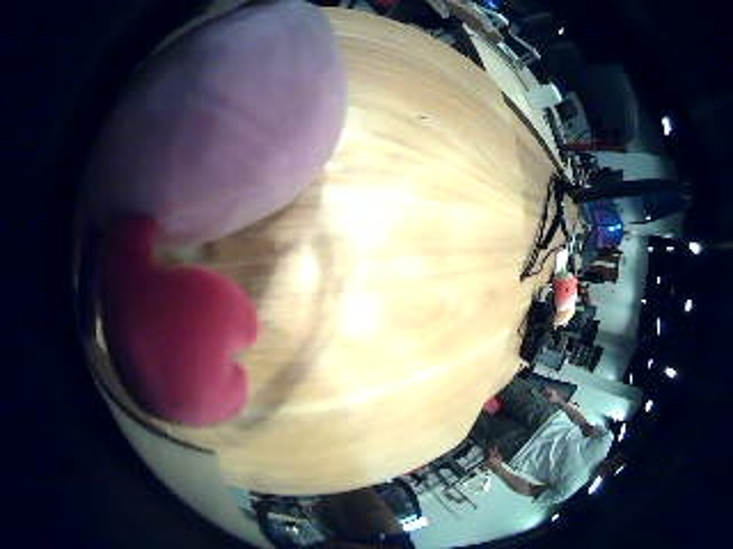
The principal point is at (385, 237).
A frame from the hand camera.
Input: What depth does the camera see the spot at (463, 305) at in millimetres?
Output: Approx. 155 mm
Input: The spot at (349, 383) and the spot at (365, 197): distance in millimetres?
Output: Approx. 139 mm
Input: Please tell me the depth of the spot at (450, 218) as seen from the camera. Report lengths in millimetres.
Output: Approx. 138 mm
Input: So how far is the spot at (253, 376) from the spot at (285, 325) in millimetres?
Output: Approx. 52 mm
Input: Report the depth value at the spot at (253, 376). Report lengths in millimetres.
Output: Approx. 83 mm
Input: distance camera the spot at (369, 216)
Report lengths in millimetres.
Output: Approx. 109 mm
Input: The spot at (463, 305) from the spot at (369, 216), distance in millimetres?
Output: Approx. 125 mm
